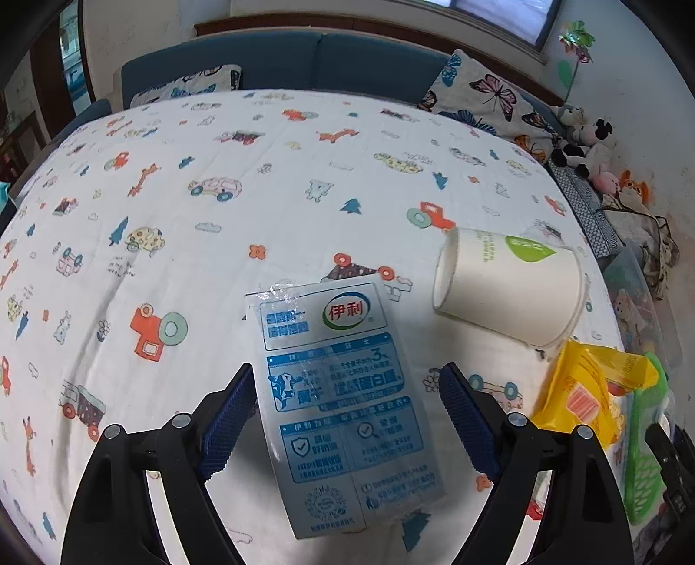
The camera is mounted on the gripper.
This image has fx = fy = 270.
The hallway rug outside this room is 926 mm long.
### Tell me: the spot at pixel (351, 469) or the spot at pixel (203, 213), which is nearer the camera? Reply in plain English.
The spot at pixel (351, 469) is closer.

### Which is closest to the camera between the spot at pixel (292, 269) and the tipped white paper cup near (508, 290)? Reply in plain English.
Should be the tipped white paper cup near (508, 290).

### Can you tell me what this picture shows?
A gripper reaches toward a blue and white Yili packet on a bed with a vehicle-and-animal print sheet, with a tipped paper cup and a yellow wrapper nearby and cushions and stuffed toys in the background.

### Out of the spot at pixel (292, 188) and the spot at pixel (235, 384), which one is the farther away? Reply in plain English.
That would be the spot at pixel (292, 188).

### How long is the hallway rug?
926 mm

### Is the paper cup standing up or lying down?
Lying on its side

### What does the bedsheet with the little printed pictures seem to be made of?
Fabric, probably cotton

